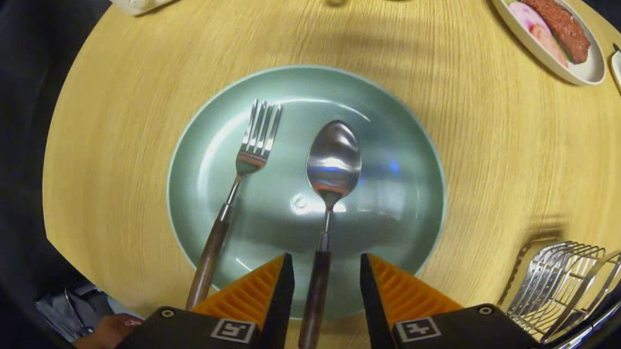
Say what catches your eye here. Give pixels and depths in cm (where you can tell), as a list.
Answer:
- round wooden table (135, 99): 22.7 cm
- spoon (330, 177): 18.1 cm
- pale green plate (384, 122): 17.9 cm
- fork (254, 154): 19.5 cm
- wire cutlery holder (562, 288)

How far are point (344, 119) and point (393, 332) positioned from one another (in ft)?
0.532

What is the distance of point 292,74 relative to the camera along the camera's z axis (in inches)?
6.84

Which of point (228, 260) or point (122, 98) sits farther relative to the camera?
point (122, 98)

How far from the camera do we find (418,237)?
17.0 centimetres

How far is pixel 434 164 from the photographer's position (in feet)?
0.519

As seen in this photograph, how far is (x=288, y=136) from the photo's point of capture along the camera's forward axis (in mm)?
196

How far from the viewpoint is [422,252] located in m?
0.162

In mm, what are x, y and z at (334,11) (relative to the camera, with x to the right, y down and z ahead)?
(21, -181, 198)

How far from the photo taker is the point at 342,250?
0.618ft

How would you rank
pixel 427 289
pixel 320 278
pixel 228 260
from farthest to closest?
pixel 228 260, pixel 320 278, pixel 427 289

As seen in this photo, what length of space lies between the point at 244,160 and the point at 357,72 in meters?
0.126

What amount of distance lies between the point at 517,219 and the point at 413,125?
154mm

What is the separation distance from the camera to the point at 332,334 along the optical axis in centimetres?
19.8

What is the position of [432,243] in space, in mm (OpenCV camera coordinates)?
(84, 57, 158)

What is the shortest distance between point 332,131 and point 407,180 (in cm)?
6.9

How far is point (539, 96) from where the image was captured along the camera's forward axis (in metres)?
0.167

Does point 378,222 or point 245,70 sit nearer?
point 378,222
